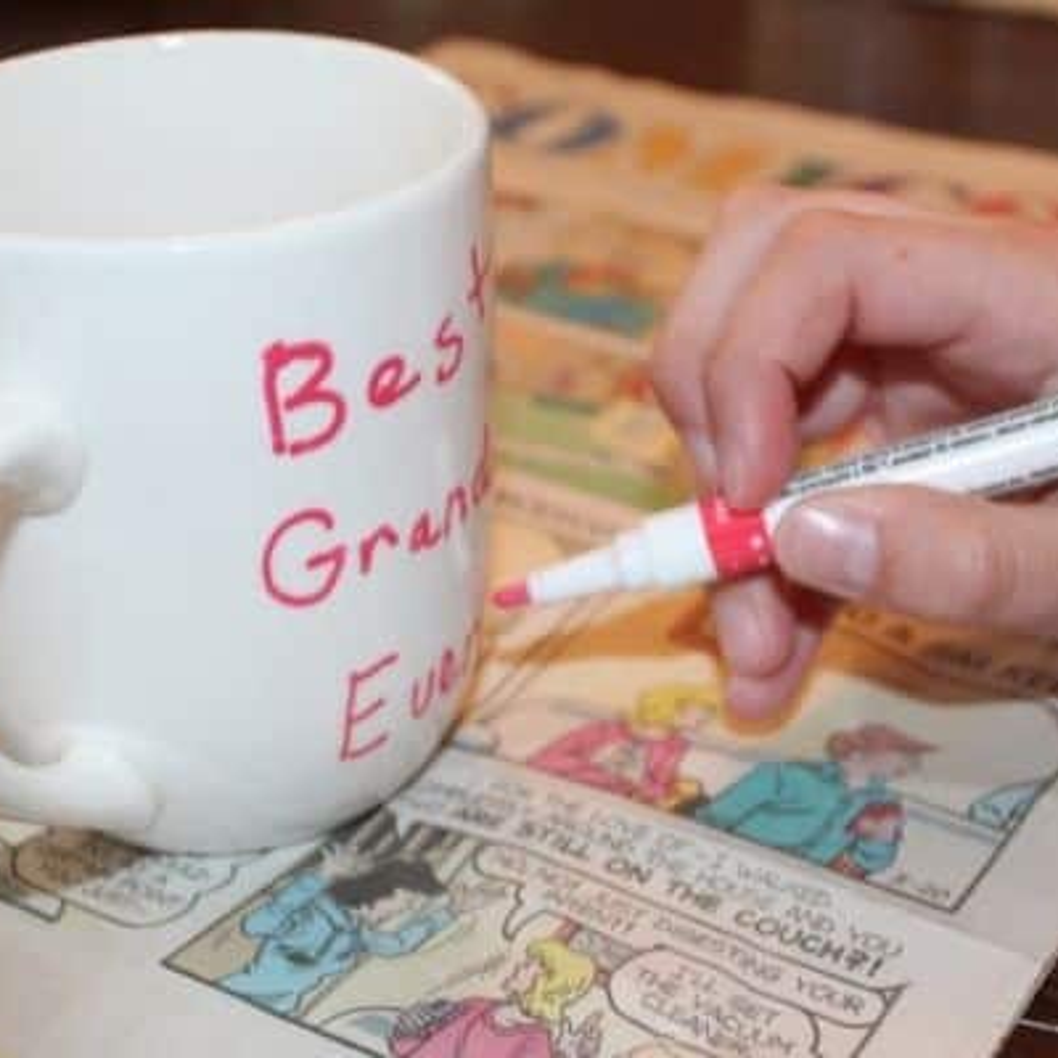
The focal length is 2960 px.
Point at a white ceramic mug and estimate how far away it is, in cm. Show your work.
Location: (173, 437)
Endpoints: (125, 834), (220, 33)
Span in pixels = √((220 − 125)² + (834 − 33)²) = 807 px
Physical span ≈ 10.8 cm
Distance from the camera = focal length × physical span ÷ span in pixels = 2960 × 10.8 ÷ 807 = 39.6 cm
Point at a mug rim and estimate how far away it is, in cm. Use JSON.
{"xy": [181, 242], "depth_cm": 37.6}
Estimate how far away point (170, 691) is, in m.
0.402
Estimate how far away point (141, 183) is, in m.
0.457
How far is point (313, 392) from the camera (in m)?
0.389
